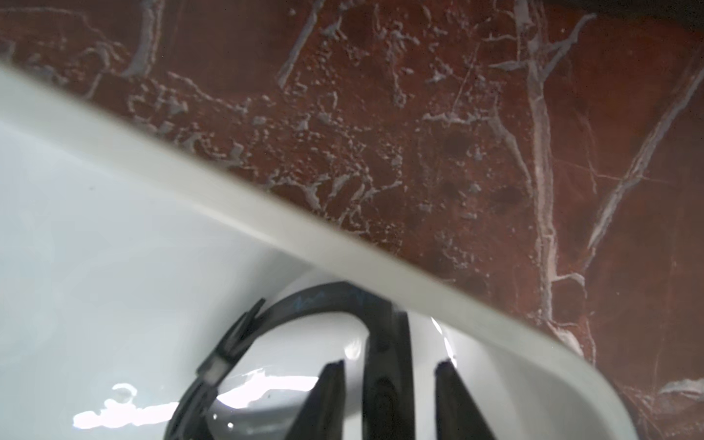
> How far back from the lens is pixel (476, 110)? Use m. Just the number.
0.117
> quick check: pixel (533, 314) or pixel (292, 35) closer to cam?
pixel (292, 35)
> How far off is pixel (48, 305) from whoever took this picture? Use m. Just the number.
0.107
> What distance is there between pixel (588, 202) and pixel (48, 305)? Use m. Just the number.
0.191
